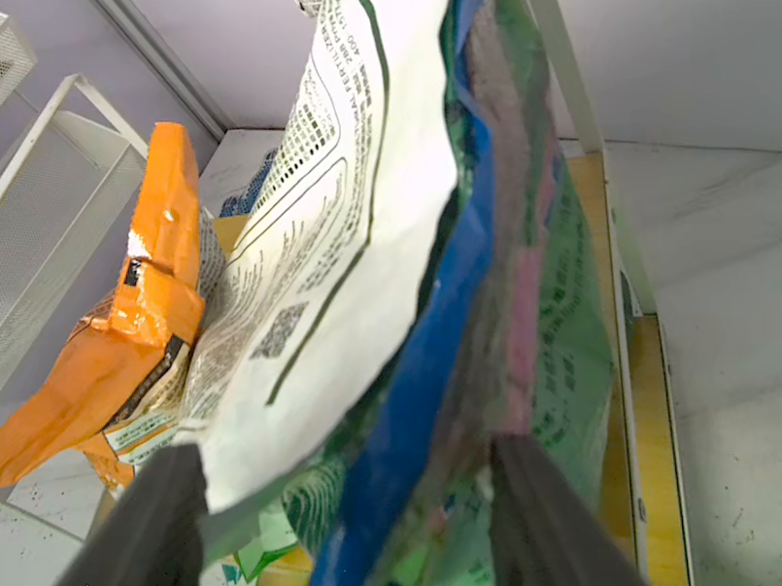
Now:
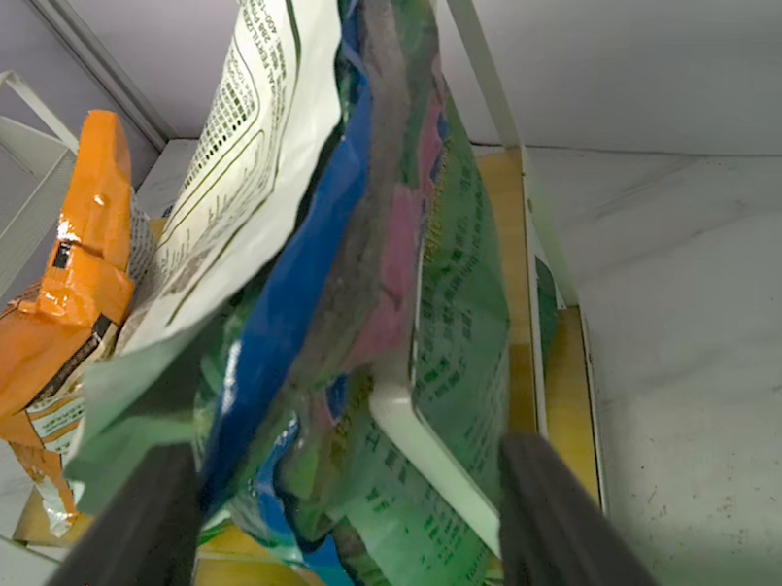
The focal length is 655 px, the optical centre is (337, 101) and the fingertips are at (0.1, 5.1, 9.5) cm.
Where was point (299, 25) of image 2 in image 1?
[387, 49]
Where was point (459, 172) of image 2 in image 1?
[560, 202]
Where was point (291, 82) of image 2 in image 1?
[379, 111]
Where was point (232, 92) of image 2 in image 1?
[309, 115]
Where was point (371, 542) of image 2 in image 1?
out of view
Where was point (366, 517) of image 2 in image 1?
out of view
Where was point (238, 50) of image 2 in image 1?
[316, 70]
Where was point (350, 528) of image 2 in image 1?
out of view
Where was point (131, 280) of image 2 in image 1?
[201, 297]
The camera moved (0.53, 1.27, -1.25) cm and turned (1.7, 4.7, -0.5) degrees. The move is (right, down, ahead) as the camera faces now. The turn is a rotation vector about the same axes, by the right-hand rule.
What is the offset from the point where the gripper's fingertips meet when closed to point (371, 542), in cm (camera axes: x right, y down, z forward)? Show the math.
In image 1: out of view, so can't triangulate
Depth by eye ≈ 17.6 cm
Right of the camera ≈ 0.9 cm
Down from the camera ≈ 11.1 cm
From the fingertips = (right, down, depth) − fingertips = (0.9, 11.1, 17.6) − (0.1, 5.1, 9.5) = (0.8, 6.0, 8.1) cm
Is that point where the fingertips would close? no
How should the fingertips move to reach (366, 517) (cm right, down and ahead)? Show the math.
In image 1: out of view, so can't triangulate
Depth by eye ≈ 17.0 cm
Right of the camera ≈ 0.8 cm
Down from the camera ≈ 10.1 cm
From the fingertips = (right, down, depth) − fingertips = (0.8, 10.1, 17.0) − (0.1, 5.1, 9.5) = (0.7, 5.0, 7.5) cm
Is that point where the fingertips would close? no
